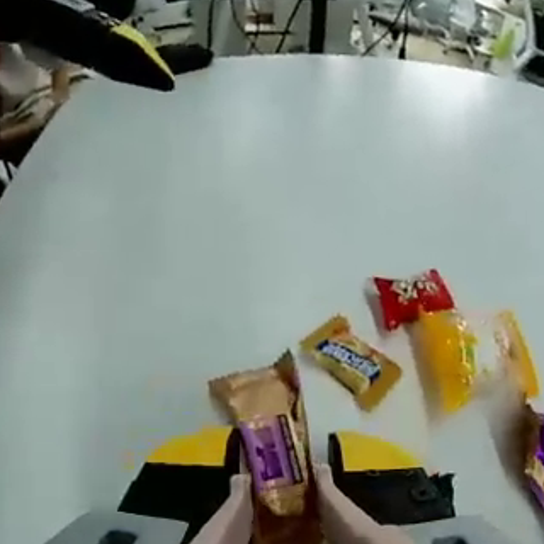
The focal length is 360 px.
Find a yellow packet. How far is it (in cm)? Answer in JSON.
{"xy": [339, 352], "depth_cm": 15.5}
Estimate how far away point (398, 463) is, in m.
0.081
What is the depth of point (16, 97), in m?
0.591
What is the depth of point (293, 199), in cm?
23.3
